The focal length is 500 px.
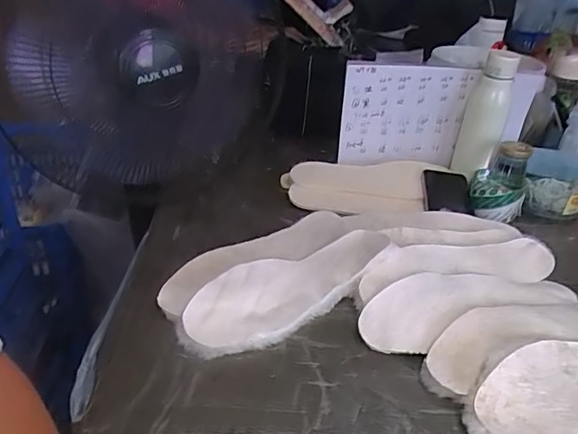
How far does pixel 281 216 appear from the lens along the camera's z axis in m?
0.757

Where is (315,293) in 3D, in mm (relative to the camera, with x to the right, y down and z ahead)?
(31, 89, 583)

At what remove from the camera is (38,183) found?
1418 millimetres

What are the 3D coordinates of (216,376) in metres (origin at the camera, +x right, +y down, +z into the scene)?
(-0.071, 0.156, 0.489)

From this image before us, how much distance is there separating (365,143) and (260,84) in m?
0.309

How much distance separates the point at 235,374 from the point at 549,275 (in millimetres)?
432

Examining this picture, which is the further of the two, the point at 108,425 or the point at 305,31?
the point at 305,31

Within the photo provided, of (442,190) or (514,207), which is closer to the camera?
(514,207)

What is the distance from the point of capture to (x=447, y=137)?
2.801 ft

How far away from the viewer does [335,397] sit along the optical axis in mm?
483

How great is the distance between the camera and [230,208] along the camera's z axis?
77.1 cm

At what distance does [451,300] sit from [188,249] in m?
0.331

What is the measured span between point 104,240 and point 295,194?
400mm

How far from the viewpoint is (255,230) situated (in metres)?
0.704

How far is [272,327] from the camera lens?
53.8cm

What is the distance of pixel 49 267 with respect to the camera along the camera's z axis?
1.123 meters

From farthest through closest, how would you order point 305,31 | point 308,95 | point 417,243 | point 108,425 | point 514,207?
point 305,31
point 308,95
point 514,207
point 417,243
point 108,425

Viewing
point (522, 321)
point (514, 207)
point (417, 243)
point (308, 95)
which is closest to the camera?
point (522, 321)

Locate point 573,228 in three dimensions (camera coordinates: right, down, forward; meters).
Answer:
(0.454, 0.019, 0.797)

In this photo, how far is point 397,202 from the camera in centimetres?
80.3

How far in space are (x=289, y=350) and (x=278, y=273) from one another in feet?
0.341

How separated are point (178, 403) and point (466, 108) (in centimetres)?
62.6

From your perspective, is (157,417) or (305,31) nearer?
(157,417)
